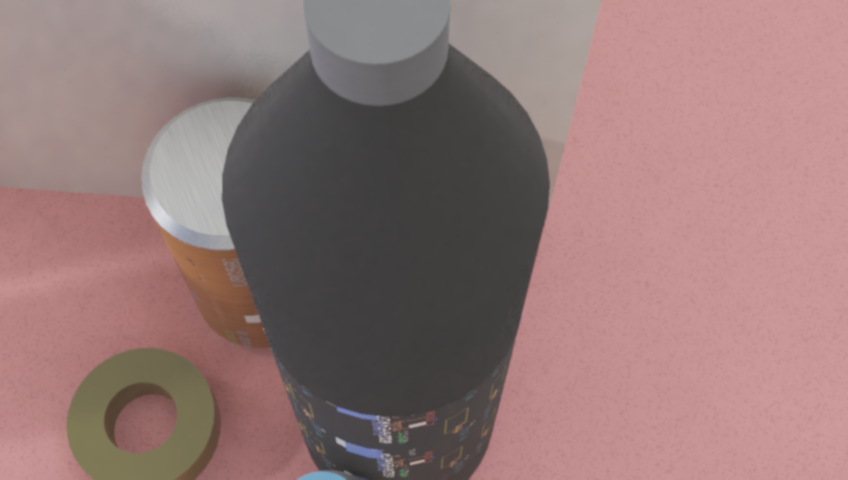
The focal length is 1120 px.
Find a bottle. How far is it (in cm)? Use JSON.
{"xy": [388, 237], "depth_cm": 26.2}
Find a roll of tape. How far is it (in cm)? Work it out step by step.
Pixel: (127, 386)
Endpoints: (68, 414), (219, 414)
Apparent span = 219 - 68 = 151 px
True span ~ 6.6 cm
Depth = focal length * true span / apparent span = 1120 * 6.6 / 151 = 49.0 cm
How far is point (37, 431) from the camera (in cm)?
50.6
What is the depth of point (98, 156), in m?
0.52
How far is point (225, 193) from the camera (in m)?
0.29
